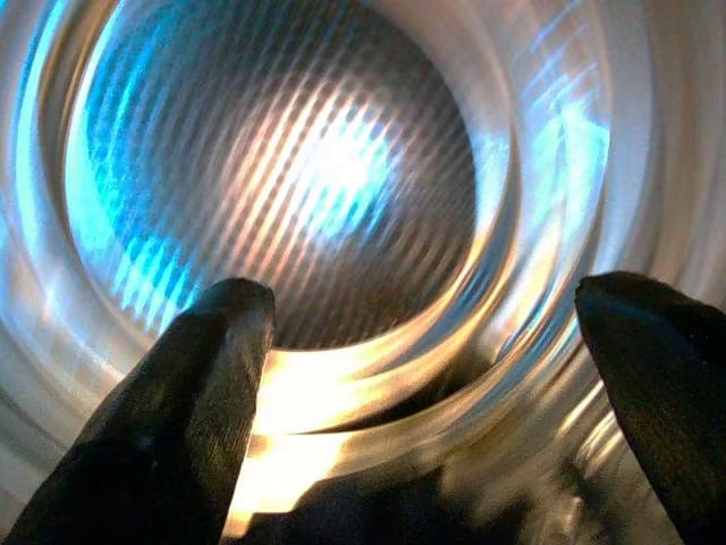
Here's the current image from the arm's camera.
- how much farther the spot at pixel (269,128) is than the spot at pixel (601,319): 27.2cm.
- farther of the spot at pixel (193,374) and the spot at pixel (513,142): The spot at pixel (513,142).
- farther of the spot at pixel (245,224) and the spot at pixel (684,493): The spot at pixel (245,224).
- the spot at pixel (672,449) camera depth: 7.2cm.
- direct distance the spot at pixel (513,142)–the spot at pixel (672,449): 35.6cm.
